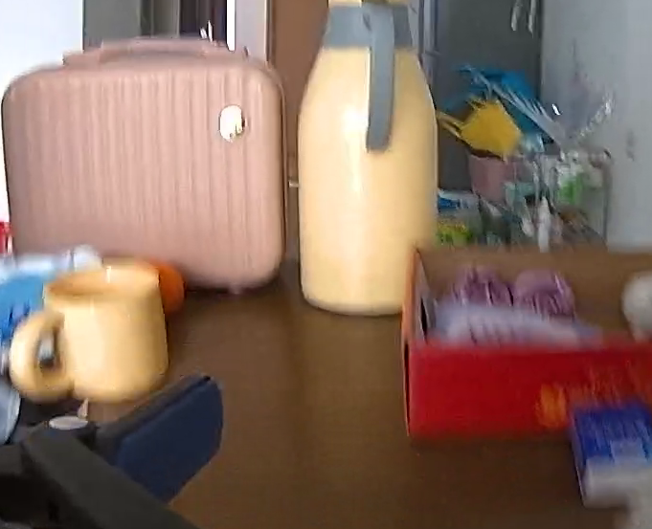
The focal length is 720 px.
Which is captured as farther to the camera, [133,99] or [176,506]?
[133,99]

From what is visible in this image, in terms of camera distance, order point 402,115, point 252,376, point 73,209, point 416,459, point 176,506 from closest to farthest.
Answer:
point 176,506, point 416,459, point 252,376, point 402,115, point 73,209

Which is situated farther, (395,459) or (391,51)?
(391,51)

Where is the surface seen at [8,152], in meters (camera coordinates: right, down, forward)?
(-0.334, -0.108, 0.687)

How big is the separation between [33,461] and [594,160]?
2.34 m

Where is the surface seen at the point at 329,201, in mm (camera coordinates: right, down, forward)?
(3, -58, 665)

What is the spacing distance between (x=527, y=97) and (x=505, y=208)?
18.13 inches

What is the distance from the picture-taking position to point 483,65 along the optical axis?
312.3cm

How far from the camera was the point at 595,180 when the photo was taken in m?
2.19

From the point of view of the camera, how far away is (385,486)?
16.21 inches

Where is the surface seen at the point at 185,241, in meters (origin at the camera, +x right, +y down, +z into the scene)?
(-0.143, -0.022, 0.716)

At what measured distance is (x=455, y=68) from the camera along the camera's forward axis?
305.2 cm

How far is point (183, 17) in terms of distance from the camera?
4.16 m

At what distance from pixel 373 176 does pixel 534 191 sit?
1.81 meters

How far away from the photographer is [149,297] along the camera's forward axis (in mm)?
530

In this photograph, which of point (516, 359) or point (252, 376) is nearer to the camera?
point (516, 359)

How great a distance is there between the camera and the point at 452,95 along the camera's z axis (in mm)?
3095

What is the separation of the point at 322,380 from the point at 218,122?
0.28 m

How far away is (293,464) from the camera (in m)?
0.44

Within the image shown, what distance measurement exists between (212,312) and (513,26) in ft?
9.15

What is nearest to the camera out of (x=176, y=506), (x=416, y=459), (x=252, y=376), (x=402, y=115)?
(x=176, y=506)

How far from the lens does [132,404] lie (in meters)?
0.51

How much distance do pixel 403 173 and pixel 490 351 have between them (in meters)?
0.26
